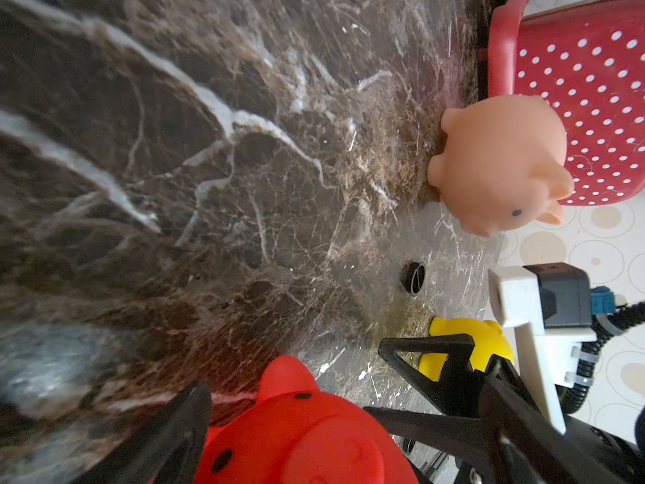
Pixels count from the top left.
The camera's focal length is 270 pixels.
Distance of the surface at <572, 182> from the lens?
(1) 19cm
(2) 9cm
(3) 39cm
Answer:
(1)
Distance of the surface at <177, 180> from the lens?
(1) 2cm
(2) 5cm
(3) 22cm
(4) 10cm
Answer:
(4)
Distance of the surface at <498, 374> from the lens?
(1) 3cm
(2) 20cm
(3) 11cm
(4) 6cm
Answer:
(2)
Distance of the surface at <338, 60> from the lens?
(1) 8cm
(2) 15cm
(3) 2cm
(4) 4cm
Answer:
(2)
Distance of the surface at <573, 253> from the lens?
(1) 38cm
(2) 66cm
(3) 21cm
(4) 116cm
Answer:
(2)
